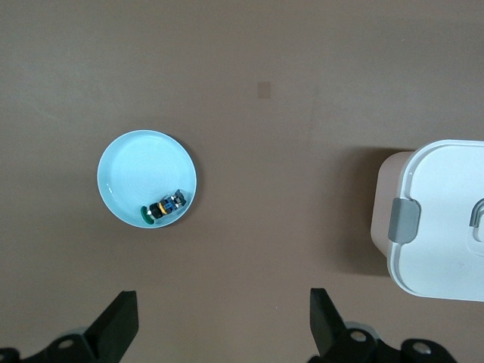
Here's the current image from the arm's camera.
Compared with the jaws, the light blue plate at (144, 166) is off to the left.
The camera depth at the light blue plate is 22 inches.
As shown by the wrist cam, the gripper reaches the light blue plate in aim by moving up.
